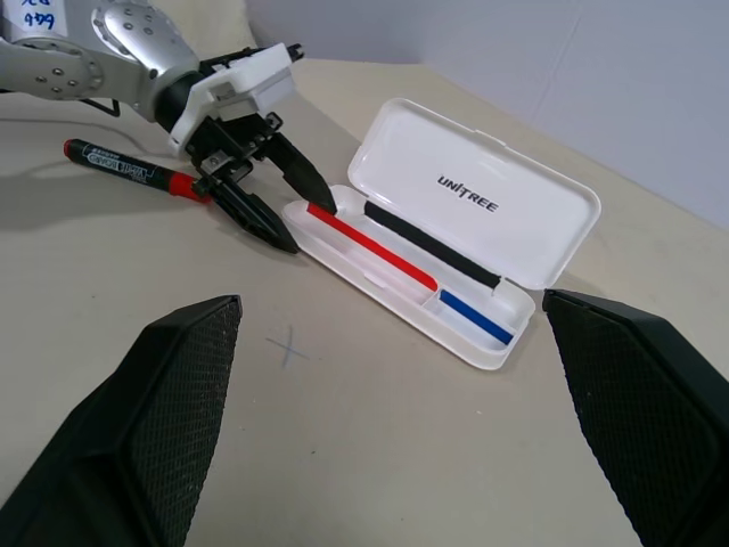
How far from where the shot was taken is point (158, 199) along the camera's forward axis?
339 mm

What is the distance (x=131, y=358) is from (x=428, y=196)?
1.110 ft

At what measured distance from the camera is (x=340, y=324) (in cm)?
28.3

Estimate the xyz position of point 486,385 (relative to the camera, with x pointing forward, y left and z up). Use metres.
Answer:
(0.268, -0.077, -0.067)

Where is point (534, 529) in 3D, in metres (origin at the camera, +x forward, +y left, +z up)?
(0.202, -0.081, -0.117)

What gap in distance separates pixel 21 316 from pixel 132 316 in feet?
0.175

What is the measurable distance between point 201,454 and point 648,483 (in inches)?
2.83

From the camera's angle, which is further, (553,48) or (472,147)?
(553,48)

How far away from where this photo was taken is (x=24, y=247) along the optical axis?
268 millimetres

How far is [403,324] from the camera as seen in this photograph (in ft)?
0.975

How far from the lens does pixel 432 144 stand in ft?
1.256

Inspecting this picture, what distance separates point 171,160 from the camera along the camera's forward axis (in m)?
0.380

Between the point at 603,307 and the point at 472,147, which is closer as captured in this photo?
the point at 603,307

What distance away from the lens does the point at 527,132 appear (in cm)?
73.1

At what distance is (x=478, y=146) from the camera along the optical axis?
36.7 cm

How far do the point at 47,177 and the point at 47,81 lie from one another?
83 millimetres

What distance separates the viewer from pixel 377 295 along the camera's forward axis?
0.995 ft

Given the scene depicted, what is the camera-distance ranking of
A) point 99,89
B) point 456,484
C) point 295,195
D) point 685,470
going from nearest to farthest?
point 685,470 < point 456,484 < point 99,89 < point 295,195

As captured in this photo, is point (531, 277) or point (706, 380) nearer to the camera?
point (706, 380)

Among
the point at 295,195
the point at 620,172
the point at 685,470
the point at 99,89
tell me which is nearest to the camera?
the point at 685,470

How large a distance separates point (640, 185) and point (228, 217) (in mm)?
635

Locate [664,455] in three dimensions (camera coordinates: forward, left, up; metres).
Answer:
(0.064, -0.044, -0.026)

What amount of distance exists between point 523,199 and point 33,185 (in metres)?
0.364
